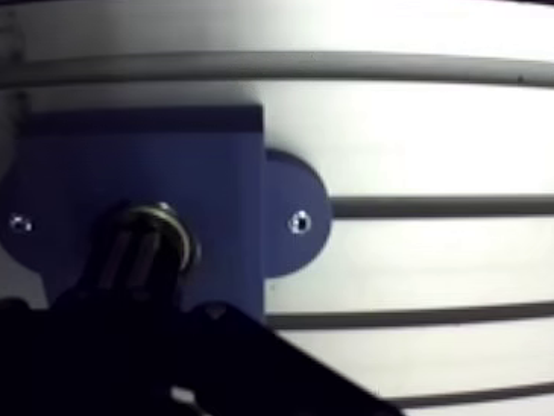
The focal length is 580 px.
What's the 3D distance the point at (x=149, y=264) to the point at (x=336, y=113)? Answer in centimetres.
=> About 7.7 centimeters apart.
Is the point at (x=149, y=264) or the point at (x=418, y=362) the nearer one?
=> That would be the point at (x=149, y=264).
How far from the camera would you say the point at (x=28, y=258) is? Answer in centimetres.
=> It's roughly 19.4 centimeters from the lens.
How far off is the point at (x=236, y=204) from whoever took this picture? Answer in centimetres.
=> Roughly 17.0 centimeters.
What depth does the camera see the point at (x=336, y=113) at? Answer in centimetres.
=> The camera is 18.5 centimeters from the point at (x=336, y=113).
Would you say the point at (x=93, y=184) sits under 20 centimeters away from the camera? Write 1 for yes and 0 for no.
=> 1
